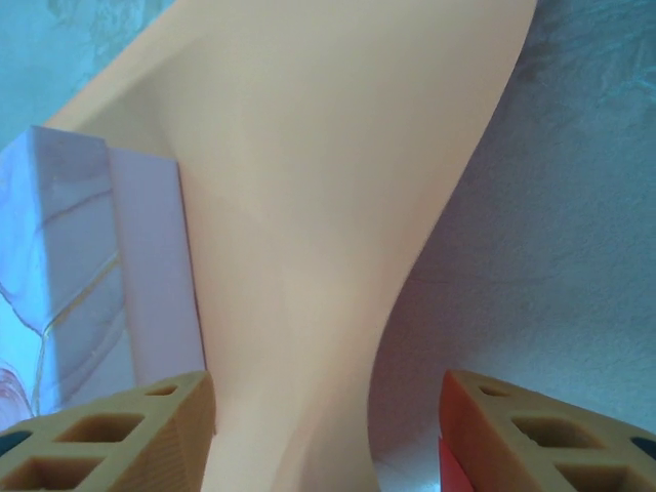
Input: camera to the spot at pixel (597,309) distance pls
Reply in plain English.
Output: The depth of the spot at pixel (597,309) is 11.0 cm.
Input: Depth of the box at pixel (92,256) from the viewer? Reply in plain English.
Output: From the viewpoint of this photo, the box at pixel (92,256) is 16.8 cm away.
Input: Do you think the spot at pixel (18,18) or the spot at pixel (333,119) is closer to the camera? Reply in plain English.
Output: In this photo, of the spot at pixel (18,18) and the spot at pixel (333,119), the one closer to the camera is the spot at pixel (333,119).
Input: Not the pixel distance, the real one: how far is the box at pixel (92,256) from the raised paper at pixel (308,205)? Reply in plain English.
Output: A string stretched from the box at pixel (92,256) to the raised paper at pixel (308,205) would measure 9.3 cm.
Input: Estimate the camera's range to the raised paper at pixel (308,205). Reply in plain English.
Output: The raised paper at pixel (308,205) is at a depth of 16.6 cm.
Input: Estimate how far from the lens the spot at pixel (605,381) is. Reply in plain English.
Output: The distance from the camera to the spot at pixel (605,381) is 10.9 cm.
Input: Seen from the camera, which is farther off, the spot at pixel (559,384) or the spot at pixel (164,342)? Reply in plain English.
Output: Comparing how far the spot at pixel (559,384) and the spot at pixel (164,342) are from the camera, the farther is the spot at pixel (164,342).
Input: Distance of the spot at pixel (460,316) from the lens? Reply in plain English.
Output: From the viewpoint of this photo, the spot at pixel (460,316) is 13.1 cm away.
